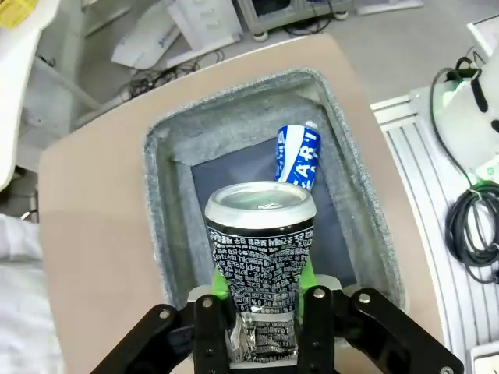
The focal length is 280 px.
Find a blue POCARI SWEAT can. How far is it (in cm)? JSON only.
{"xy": [299, 140], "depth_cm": 30.8}
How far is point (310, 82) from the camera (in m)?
0.31
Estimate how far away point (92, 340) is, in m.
0.36
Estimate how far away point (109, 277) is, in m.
0.37
